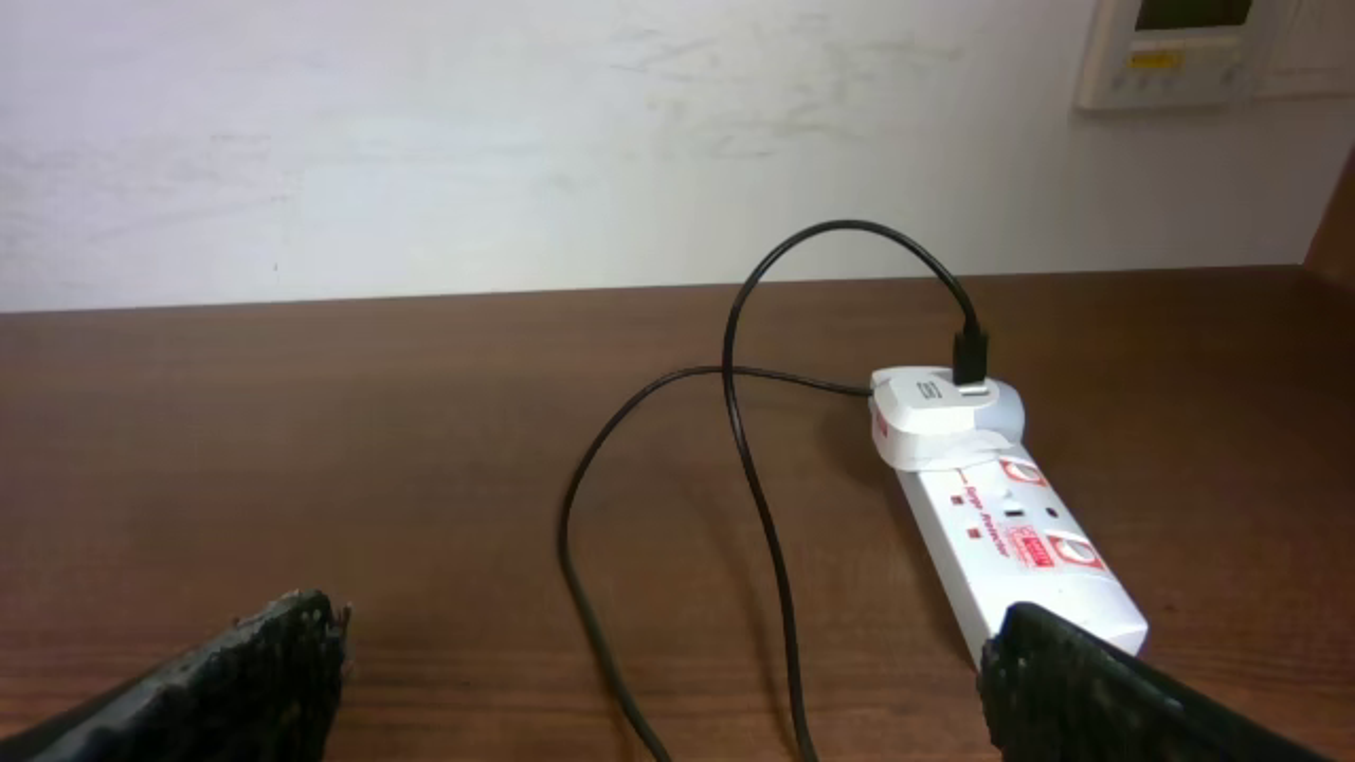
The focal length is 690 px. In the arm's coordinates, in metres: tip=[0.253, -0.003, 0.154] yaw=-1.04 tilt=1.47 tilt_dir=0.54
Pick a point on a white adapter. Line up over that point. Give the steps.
White adapter: at (1008, 547)
Going straight down, the gripper lands: below the image
Offset right in the image ≈ 0.137 m
Offset up in the image ≈ 0.156 m
Image right, in the arm's axes = (cos(yaw), sin(yaw)) = (cos(-1.04), sin(-1.04)) = (0.506, -0.862)
Image up, in the arm's axes = (-sin(yaw), cos(yaw)) = (0.862, 0.506)
Move = offset right × image right + offset up × image up = 0.137 × (0.506, -0.862) + 0.156 × (0.862, 0.506) = (0.204, -0.039) m
Target = tip + move = (0.253, -0.003) + (0.204, -0.039) = (0.457, -0.042) m
Distance to move = √(0.204² + (-0.039)²) = 0.208 m
Already lined up (within 0.02 m)? 0.208 ≥ 0.02, so no
